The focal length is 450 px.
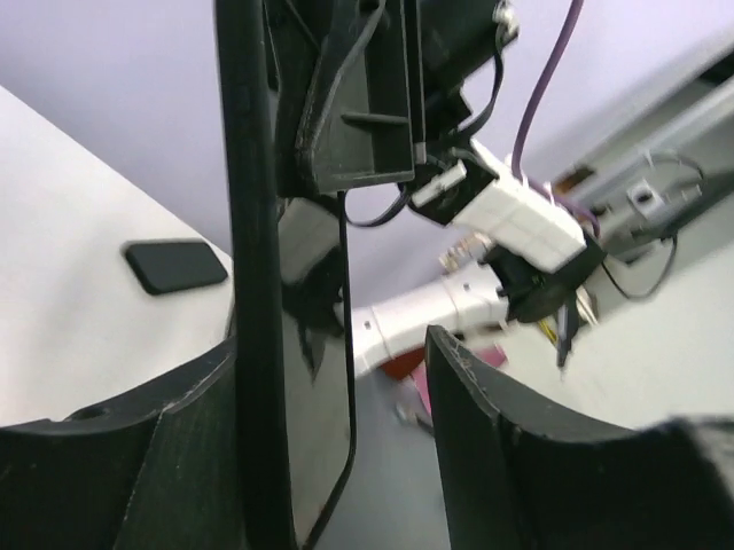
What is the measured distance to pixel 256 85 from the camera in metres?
0.098

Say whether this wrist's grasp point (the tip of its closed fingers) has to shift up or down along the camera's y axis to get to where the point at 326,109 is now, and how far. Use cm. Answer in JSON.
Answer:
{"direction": "up", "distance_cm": 6.8}

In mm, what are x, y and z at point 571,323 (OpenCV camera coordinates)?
(319, 67, 692)

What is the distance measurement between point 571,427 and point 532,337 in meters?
2.805

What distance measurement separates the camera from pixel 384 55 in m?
0.179

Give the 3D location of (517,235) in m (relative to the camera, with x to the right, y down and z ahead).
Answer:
(0.140, -0.041, 0.411)

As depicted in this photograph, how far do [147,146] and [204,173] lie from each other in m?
0.087

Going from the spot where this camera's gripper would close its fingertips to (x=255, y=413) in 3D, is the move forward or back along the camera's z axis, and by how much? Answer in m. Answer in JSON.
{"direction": "back", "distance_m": 0.045}

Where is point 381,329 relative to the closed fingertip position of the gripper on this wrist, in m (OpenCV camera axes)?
(0.023, 0.036, 0.341)

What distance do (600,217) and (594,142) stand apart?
0.149 metres

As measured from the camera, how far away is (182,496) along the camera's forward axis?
7.9 cm

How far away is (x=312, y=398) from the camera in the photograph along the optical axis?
0.409ft

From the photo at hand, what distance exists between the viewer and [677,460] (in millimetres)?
34

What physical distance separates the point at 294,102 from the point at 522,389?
0.099 metres

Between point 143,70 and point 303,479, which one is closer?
point 303,479

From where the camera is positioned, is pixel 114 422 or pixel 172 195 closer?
pixel 114 422

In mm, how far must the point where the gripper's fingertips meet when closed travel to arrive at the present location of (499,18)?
198

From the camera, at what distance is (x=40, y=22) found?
54.5 centimetres

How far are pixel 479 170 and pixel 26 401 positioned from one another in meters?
0.395

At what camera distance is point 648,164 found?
707 mm

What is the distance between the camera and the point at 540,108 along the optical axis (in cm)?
74.4

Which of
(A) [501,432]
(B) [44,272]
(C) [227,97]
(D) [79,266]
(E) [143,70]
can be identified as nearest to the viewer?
(A) [501,432]

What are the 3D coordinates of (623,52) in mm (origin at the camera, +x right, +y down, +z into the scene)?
(414, -365, 714)

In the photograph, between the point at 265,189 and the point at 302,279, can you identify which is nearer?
the point at 265,189

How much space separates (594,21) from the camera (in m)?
0.676

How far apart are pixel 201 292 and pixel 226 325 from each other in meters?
0.056

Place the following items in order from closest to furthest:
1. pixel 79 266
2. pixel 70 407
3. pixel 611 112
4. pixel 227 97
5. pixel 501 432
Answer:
pixel 501 432 → pixel 227 97 → pixel 70 407 → pixel 79 266 → pixel 611 112
